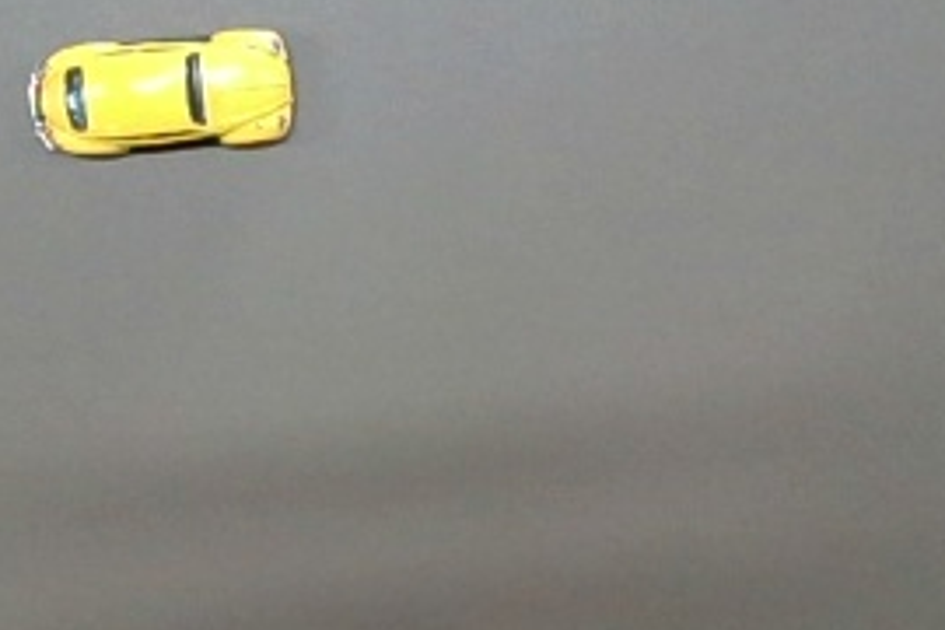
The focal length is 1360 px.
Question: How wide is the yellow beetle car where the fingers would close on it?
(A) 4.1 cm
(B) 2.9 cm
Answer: A

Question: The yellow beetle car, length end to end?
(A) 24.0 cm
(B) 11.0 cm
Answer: B

